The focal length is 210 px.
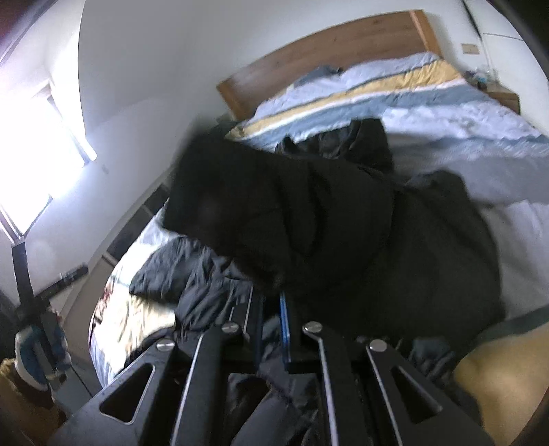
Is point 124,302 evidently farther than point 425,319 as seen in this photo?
Yes

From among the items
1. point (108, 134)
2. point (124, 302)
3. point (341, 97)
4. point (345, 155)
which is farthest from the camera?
point (108, 134)

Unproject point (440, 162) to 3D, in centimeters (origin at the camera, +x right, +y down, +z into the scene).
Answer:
(35.2, -14.4, 31.9)

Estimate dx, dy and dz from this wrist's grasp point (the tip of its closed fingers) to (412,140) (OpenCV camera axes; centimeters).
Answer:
(35.9, -26.8, 28.7)

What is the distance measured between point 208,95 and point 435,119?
6.429ft

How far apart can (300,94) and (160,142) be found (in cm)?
124.8

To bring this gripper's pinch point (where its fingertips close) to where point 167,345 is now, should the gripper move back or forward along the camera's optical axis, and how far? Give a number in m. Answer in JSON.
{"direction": "back", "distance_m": 0.070}

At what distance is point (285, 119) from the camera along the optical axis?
1.16 m

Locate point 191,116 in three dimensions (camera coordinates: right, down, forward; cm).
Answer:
(-81.5, -116.4, 180.5)

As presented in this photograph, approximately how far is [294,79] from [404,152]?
136.7cm

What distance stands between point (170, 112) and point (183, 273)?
6.116ft

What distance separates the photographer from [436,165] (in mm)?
317

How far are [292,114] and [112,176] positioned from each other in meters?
1.39

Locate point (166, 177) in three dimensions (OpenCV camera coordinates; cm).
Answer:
(-93.5, -46.8, 165.4)

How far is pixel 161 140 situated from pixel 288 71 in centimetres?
122.7

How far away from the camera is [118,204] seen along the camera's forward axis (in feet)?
4.27

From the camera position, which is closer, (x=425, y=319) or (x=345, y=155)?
(x=425, y=319)

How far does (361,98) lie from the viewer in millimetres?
866

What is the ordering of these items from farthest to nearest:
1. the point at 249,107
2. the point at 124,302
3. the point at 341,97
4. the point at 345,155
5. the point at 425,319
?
1. the point at 249,107
2. the point at 341,97
3. the point at 124,302
4. the point at 345,155
5. the point at 425,319

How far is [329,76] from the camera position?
1.09 m

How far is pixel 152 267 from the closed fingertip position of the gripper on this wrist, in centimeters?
46.8

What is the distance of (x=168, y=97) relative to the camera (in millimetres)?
1544

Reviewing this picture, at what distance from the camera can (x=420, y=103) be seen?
1.797 ft

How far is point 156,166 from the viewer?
1565 millimetres

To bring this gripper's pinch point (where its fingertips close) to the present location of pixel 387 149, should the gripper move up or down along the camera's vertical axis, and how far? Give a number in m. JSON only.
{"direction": "up", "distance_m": 0.212}

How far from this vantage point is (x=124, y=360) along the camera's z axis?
1.196ft

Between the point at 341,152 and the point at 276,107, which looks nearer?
the point at 341,152
